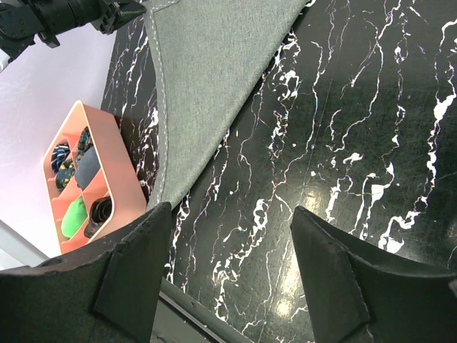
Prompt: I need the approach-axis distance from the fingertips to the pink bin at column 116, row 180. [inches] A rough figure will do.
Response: 10 in.

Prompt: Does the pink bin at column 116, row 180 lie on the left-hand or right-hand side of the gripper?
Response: Left.

